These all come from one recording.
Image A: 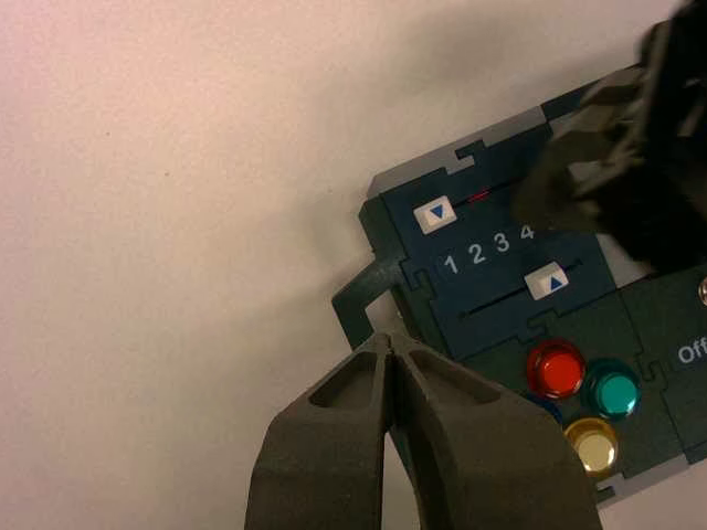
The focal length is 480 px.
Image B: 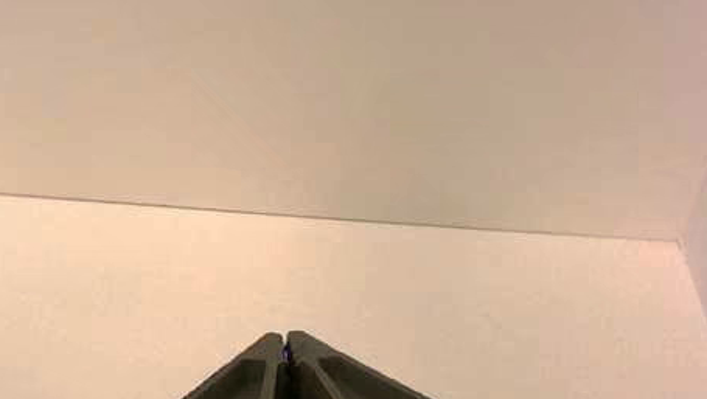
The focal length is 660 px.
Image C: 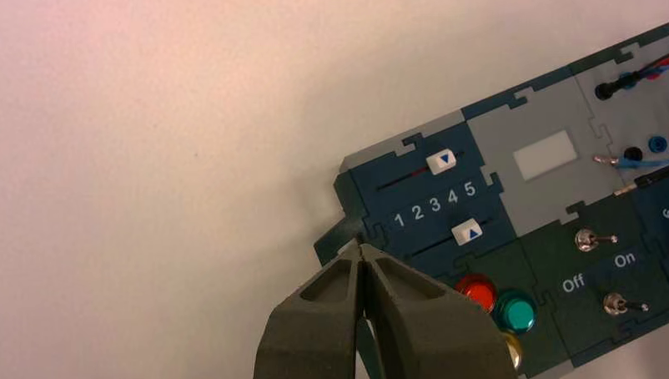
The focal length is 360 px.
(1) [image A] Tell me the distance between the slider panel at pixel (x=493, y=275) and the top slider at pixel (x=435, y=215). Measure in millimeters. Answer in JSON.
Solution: {"value_mm": 46}
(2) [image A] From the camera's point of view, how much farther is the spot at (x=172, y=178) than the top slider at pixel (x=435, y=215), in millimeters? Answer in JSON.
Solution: {"value_mm": 83}
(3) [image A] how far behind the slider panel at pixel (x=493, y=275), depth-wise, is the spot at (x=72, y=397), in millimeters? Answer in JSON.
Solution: {"value_mm": 81}
